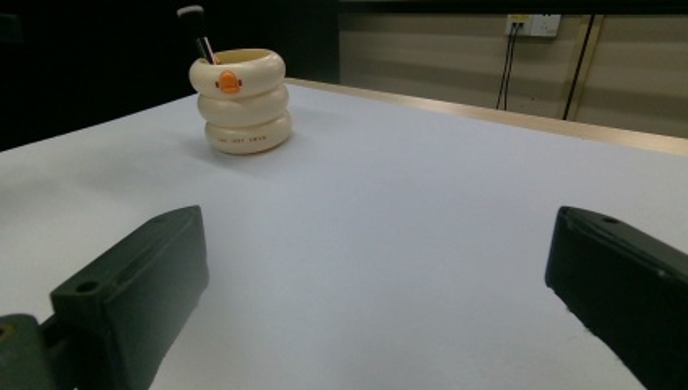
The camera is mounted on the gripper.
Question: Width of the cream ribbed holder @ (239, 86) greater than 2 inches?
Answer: yes

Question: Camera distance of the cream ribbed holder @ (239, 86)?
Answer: approx. 13.6 inches

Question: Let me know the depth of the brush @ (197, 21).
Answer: approx. 14.2 inches

